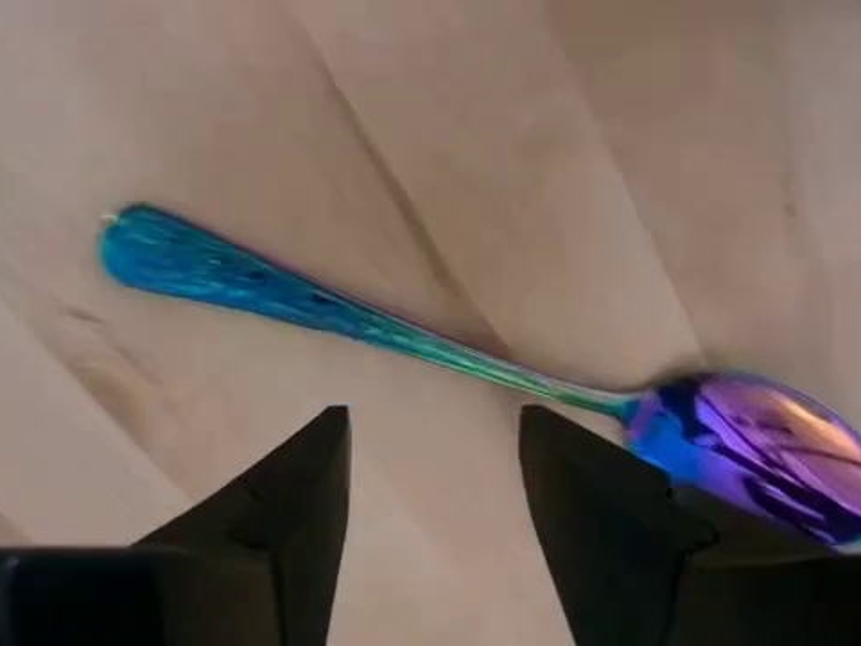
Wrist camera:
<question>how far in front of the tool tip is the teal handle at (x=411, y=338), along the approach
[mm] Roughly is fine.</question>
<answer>37 millimeters.</answer>
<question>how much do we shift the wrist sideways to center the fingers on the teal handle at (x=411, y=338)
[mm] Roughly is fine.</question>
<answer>Left 5 millimeters.</answer>
